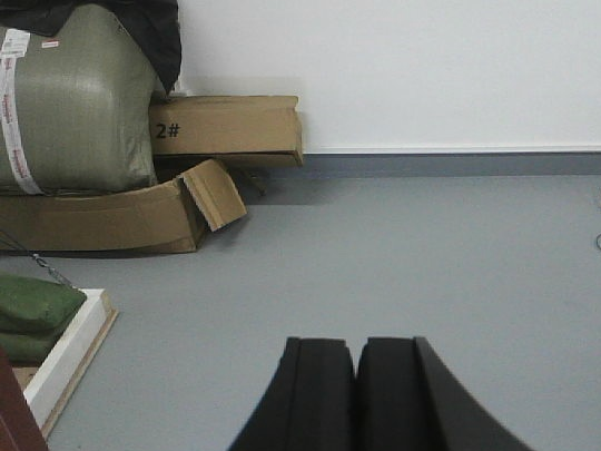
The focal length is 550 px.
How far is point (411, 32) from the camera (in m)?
1.979
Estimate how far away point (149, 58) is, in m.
1.825
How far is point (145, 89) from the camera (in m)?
1.770
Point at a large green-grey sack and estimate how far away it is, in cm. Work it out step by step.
Location: (82, 87)
Edge pixels: (85, 5), (85, 192)
Size in the image = 192 − 5 = 187 px
Real size ≈ 58.3 cm
Depth = focal length × real size / size in the image = 550 × 58.3 / 187 = 171.5 cm
